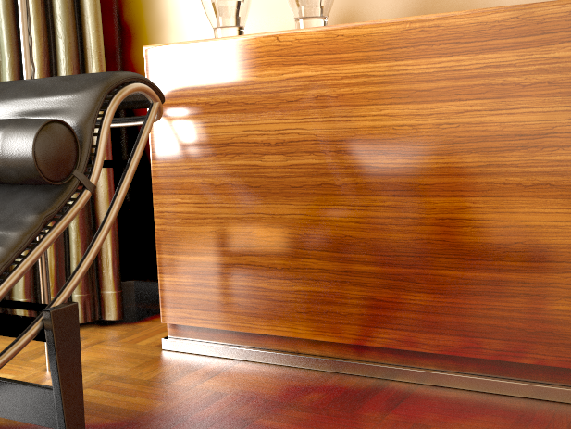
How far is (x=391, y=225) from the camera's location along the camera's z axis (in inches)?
79.8

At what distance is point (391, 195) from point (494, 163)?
0.87 ft

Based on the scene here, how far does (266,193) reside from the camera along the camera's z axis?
7.17ft

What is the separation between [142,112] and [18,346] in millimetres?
1536

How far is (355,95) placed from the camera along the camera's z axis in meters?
2.02

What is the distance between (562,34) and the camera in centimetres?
178

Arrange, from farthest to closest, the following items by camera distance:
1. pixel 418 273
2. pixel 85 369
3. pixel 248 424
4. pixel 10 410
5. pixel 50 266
pixel 50 266
pixel 85 369
pixel 418 273
pixel 248 424
pixel 10 410

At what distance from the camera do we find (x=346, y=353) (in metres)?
2.16

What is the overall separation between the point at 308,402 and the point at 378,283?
34 centimetres

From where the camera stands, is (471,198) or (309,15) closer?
(471,198)

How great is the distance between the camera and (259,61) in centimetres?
214

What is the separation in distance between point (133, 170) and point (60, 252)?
3.40ft

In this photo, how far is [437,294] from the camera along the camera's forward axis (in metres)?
1.99

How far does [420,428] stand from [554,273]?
46 cm

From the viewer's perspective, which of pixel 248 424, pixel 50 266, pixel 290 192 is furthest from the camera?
pixel 50 266

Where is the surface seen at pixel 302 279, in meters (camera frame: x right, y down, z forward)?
(0.04, 0.17, 2.17)

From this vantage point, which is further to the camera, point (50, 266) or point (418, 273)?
point (50, 266)

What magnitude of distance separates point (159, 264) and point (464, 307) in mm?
904

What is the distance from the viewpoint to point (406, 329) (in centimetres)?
204

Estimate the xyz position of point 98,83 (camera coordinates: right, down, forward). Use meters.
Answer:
(-0.40, -0.28, 1.71)

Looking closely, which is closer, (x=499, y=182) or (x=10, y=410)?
(x=10, y=410)

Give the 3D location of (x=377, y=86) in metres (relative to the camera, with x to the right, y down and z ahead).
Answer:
(0.22, -0.31, 1.99)

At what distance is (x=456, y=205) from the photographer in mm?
1940
